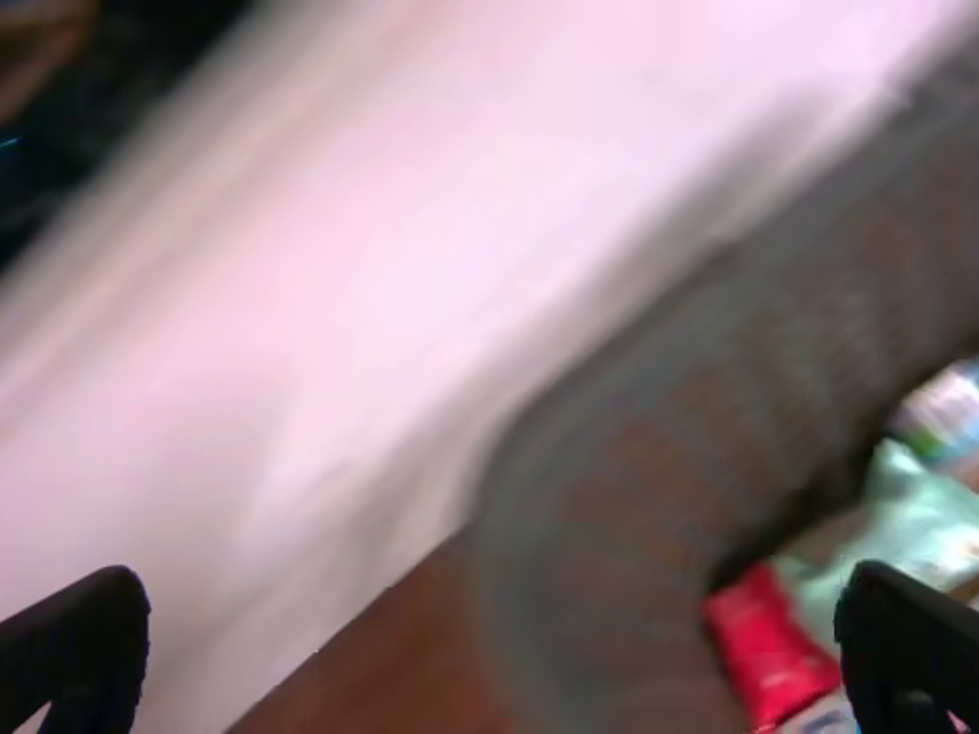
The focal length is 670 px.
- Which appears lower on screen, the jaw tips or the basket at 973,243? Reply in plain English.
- The jaw tips are lower in the picture.
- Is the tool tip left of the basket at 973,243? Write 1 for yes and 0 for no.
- 1
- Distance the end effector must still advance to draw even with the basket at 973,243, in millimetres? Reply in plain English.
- Depth-wise, along the approach, the basket at 973,243 lies in front of the fingers by 258 millimetres.
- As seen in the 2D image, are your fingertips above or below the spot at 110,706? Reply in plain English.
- The fingertips appear above the spot at 110,706 in the 2D image.
